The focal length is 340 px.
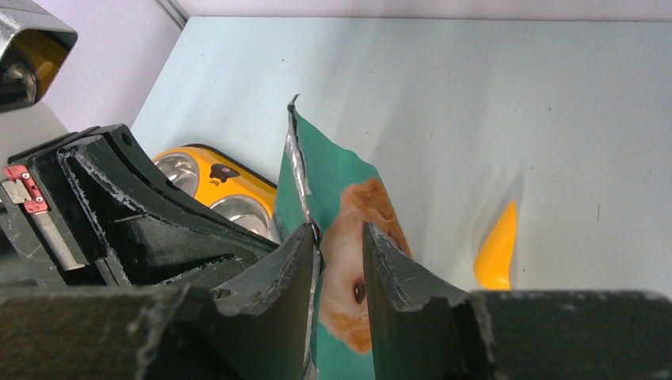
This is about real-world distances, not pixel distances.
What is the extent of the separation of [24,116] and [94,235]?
0.191ft

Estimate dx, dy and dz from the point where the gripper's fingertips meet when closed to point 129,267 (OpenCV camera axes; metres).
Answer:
(-0.101, 0.020, 0.014)

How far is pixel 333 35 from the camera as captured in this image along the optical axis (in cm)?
66.8

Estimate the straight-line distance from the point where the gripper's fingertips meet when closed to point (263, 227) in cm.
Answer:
39.3

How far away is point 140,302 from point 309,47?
2.321ft

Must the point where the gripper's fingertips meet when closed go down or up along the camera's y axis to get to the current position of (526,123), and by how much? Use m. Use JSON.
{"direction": "up", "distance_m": 0.117}

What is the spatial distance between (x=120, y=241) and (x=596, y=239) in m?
0.502

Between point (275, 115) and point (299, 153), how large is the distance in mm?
500

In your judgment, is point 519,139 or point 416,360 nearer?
point 416,360

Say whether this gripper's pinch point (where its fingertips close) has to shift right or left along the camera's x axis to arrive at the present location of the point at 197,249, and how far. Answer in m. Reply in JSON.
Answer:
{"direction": "left", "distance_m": 0.073}

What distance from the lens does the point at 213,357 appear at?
4.1 cm

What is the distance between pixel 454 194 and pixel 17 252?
462mm

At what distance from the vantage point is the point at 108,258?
0.156 meters

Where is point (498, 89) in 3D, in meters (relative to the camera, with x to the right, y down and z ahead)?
(0.250, -0.161, 0.531)

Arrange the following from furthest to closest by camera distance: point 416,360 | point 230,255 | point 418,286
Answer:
point 230,255, point 418,286, point 416,360

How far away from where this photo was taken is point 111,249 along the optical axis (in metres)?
0.155

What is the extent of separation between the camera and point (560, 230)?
17.20 inches

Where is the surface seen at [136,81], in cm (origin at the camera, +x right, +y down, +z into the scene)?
(-47.0, -25.6, 78.5)

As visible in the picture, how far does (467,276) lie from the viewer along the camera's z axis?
44.8cm

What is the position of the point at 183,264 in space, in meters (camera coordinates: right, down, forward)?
(-0.082, 0.039, 0.178)

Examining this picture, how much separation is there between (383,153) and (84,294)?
0.525 m

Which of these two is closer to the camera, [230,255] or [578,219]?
[230,255]

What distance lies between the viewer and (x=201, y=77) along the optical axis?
2.399 feet

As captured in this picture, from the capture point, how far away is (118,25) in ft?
2.374

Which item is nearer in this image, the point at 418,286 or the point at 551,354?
the point at 551,354

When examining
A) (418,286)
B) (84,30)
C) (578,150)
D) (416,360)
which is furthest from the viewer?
(84,30)

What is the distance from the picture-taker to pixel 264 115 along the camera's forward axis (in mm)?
644
